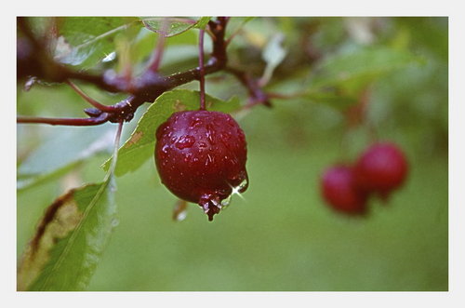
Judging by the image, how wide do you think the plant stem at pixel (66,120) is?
Approximately 2 mm

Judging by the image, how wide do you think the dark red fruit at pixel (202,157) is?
Approximately 24 mm

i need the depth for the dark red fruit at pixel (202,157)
Approximately 221 mm

